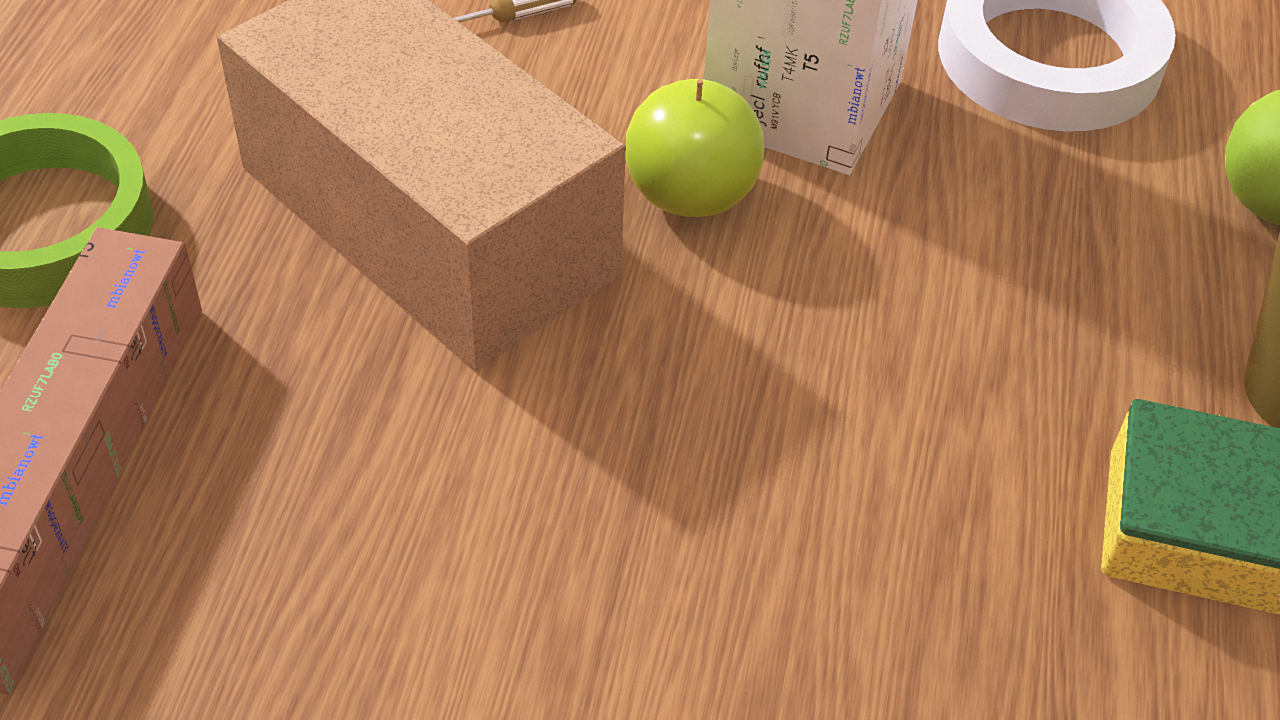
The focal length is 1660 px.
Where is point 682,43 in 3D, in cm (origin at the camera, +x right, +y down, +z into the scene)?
(2.1, -15.7, 82.7)

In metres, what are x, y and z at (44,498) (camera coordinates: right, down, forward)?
(-0.210, 0.049, 0.587)

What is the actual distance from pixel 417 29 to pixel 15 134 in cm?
18.9

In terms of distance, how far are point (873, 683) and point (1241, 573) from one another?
0.465 ft

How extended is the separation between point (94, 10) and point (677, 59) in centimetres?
29.1

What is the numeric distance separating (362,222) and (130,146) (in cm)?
12.2

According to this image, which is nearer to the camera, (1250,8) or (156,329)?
(156,329)

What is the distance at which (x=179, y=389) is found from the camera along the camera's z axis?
0.675 metres

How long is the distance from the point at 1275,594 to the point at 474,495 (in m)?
0.302

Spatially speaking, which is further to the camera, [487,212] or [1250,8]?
[1250,8]

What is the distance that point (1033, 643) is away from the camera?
0.612m

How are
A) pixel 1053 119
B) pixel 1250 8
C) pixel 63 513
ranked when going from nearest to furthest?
pixel 63 513 → pixel 1053 119 → pixel 1250 8

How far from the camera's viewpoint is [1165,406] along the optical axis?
643mm

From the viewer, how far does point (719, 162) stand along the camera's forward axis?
2.326ft

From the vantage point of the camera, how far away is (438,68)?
0.691 meters

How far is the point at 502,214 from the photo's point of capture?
638mm

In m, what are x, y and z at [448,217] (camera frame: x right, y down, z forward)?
(-0.073, -0.054, 0.636)

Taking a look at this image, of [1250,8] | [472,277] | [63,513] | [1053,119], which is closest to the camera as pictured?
[63,513]

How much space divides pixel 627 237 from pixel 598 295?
0.037 m

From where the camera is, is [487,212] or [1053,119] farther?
[1053,119]

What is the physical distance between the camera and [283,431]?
66.3 centimetres

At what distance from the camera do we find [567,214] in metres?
0.665

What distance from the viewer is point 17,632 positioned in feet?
1.908
